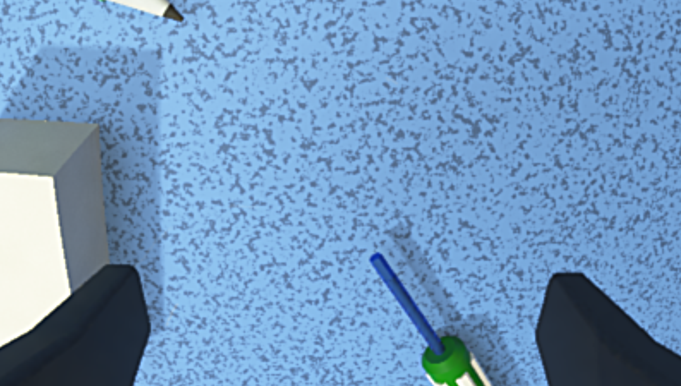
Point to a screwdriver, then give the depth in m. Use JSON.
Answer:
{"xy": [451, 367], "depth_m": 0.200}

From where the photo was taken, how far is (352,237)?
0.192 m

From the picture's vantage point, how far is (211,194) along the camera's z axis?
182 mm

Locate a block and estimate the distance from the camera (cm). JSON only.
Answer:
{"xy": [26, 218], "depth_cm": 13.9}

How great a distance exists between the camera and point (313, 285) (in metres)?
0.202

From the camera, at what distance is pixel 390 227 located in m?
0.191

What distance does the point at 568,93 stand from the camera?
16.8 centimetres

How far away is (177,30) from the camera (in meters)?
0.154

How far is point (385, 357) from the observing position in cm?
22.2

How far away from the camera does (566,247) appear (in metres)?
0.198

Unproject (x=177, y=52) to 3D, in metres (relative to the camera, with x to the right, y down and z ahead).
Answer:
(-0.049, -0.043, 0.158)

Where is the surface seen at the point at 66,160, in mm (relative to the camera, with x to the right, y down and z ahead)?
(-78, -11, 143)
